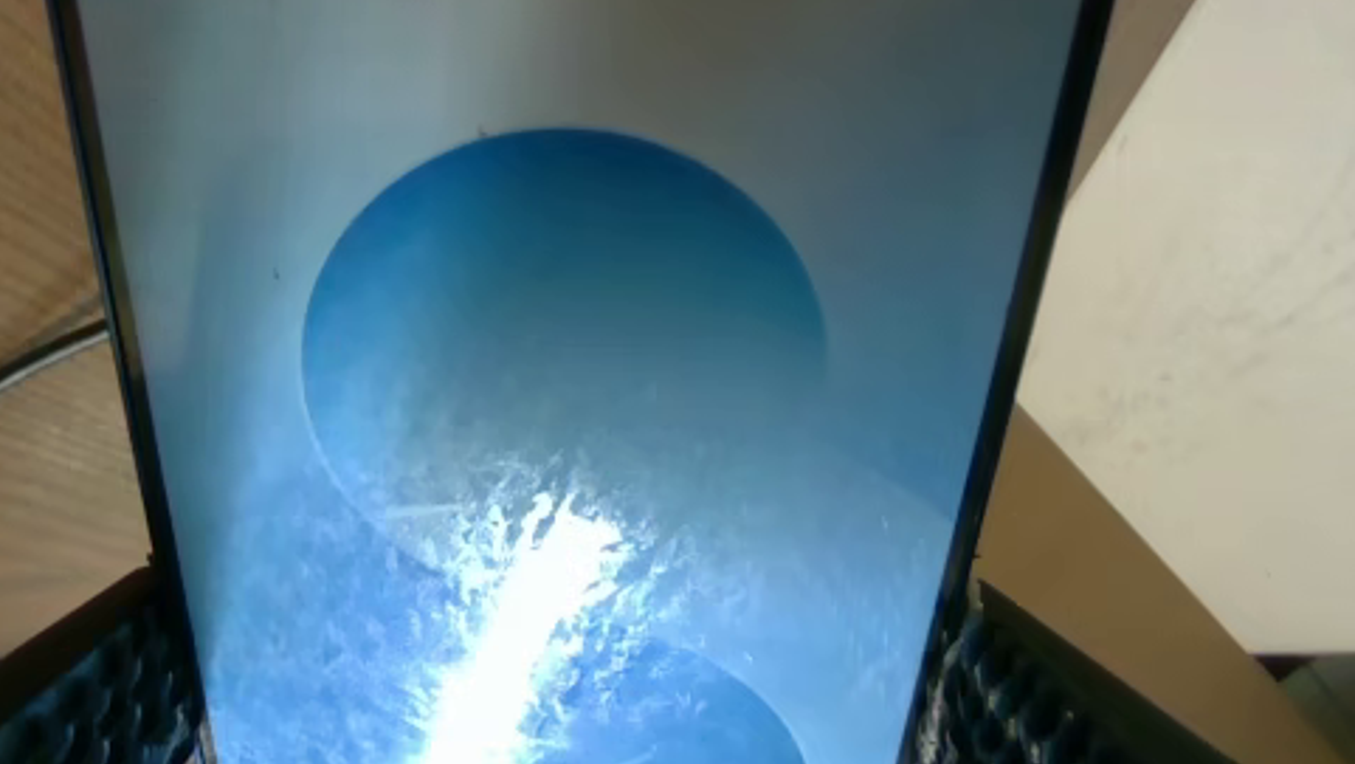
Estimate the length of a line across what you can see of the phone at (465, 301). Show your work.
Physical size ≈ 7.6 cm
Endpoints: (108, 301), (1035, 301)
Apparent size = 1035 - 108 = 927 px
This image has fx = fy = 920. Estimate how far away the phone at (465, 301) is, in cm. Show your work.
Distance from the camera = focal length * physical size / apparent size = 920 * 7.6 / 927 = 7.5 cm
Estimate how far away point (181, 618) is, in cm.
8.8
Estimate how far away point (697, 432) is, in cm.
7.9
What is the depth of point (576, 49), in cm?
6.8
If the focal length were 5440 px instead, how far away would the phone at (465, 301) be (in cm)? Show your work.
Distance from the camera = focal length * physical size / apparent size = 5440 * 7.6 / 927 = 44.6 cm
